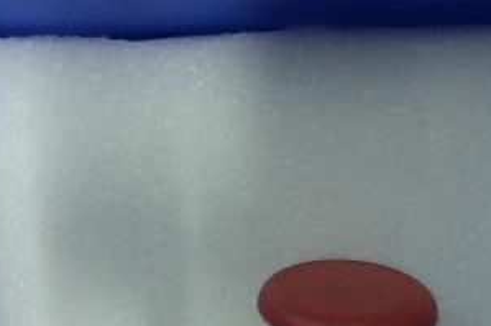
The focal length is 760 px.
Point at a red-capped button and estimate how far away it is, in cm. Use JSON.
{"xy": [337, 307], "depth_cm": 15.7}
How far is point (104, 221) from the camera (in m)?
0.180
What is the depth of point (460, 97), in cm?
17.7
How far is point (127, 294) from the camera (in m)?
0.183
